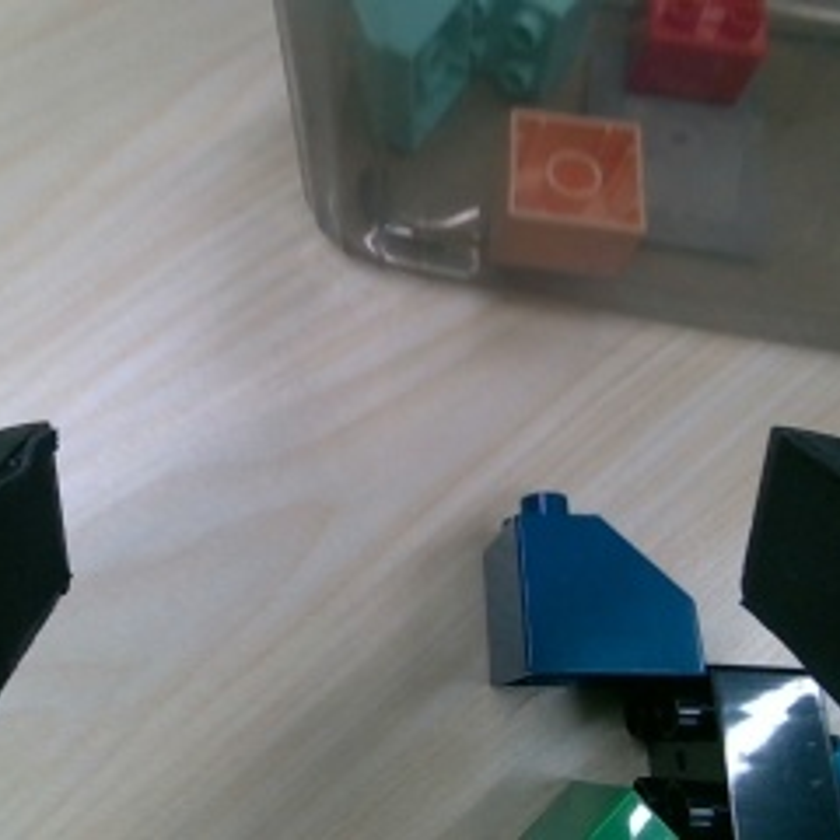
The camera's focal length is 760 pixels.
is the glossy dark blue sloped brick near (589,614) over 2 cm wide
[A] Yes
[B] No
A
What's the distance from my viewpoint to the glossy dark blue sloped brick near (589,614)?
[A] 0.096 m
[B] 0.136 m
B
